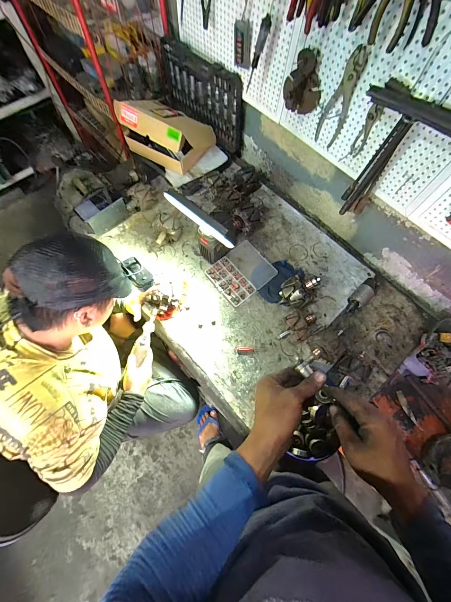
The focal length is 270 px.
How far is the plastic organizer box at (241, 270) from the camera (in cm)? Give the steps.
Opposite edges: (219, 292), (263, 256)
Real size ~ 20.2 cm
Size in pixels = sqrt((263 - 219)**2 + (292 - 256)**2) = 57 px
Distance = focal length * real size / size in pixels = 270 * 20.2 / 57 = 95.7 cm
